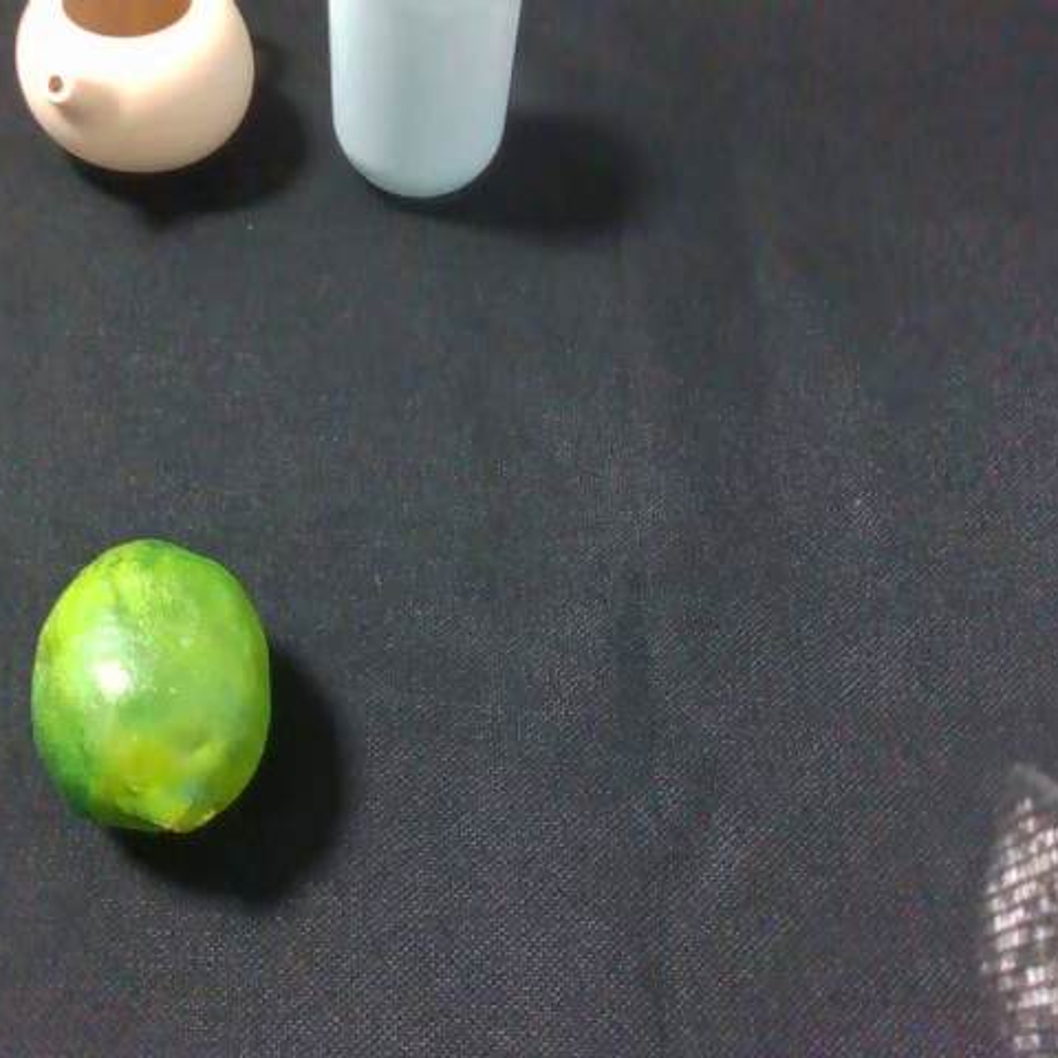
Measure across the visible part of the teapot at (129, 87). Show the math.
Real size ~ 8.4 cm
Edges: (20, 87), (252, 87)
Size in the image = 252 - 20 = 232 px
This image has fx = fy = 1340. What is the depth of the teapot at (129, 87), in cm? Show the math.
Depth = focal length * real size / size in the image = 1340 * 8.4 / 232 = 48.5 cm
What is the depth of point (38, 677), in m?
0.356
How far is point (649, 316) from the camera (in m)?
0.500
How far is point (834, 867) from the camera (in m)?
0.384
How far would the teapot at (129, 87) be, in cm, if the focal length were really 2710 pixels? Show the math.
Depth = focal length * real size / size in the image = 2710 * 8.4 / 232 = 98.1 cm
